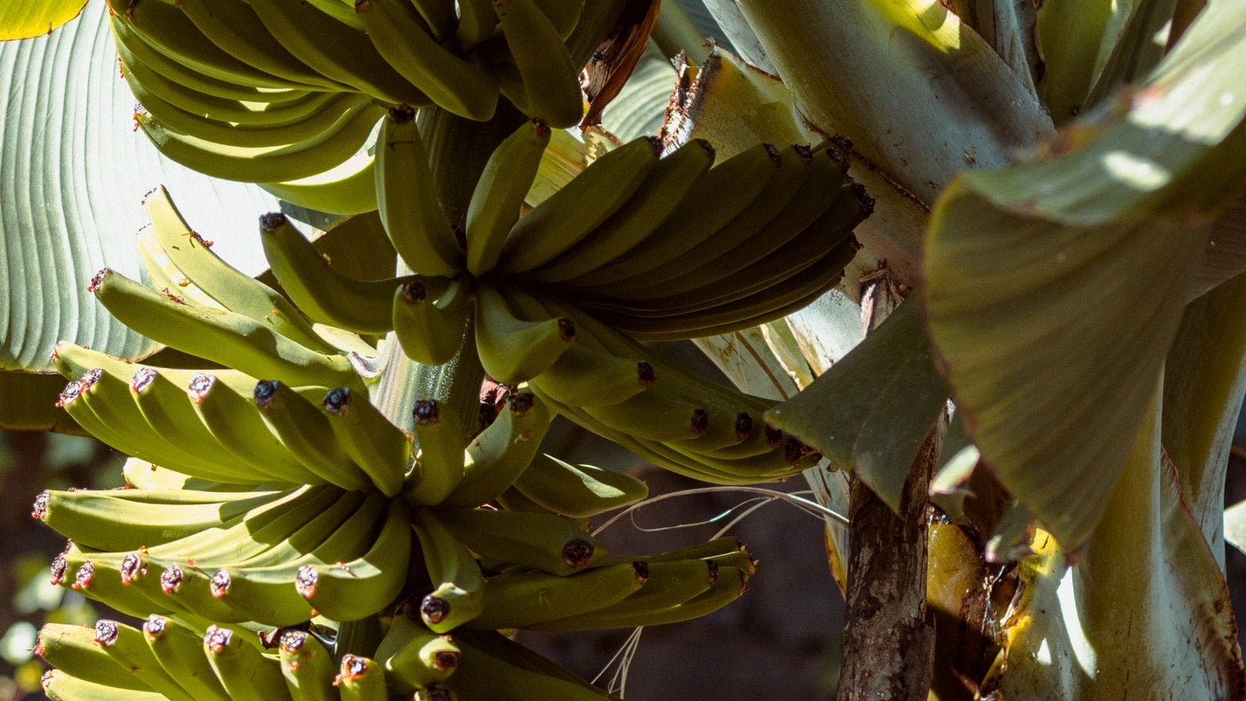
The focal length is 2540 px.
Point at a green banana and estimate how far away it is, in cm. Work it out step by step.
Location: (208, 330)
Edges: (90, 288), (342, 376)
Size in the image = sqrt((342 - 90)^2 + (376 - 288)^2) = 267 px
True size ≈ 14.6 cm
Distance = focal length * true size / size in the image = 2540 * 14.6 / 267 = 138.9 cm
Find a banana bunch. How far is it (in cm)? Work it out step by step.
Location: (326, 369)
Edges: (62, 346), (809, 452)
Size in the image = sqrt((809 - 62)^2 + (452 - 346)^2) = 754 px
True size ≈ 41.2 cm
Distance = focal length * true size / size in the image = 2540 * 41.2 / 754 = 138.8 cm
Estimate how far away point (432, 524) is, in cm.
138.1
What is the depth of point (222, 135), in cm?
156.2
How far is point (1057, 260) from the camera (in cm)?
107.5
